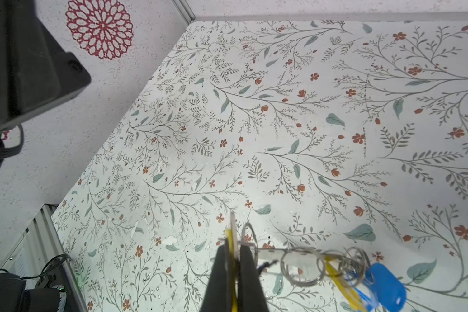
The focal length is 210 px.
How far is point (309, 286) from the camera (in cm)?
26.0
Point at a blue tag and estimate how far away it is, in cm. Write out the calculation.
Location: (381, 281)
Opposite edges: (376, 297), (396, 278)
Size in the image = sqrt((396 - 376)^2 + (297 - 278)^2) = 28 px
Real size: about 2.9 cm
Distance = focal length * real size / size in the image = 210 * 2.9 / 28 = 21.8 cm
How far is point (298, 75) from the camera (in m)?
0.416
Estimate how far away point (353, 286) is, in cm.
22.8
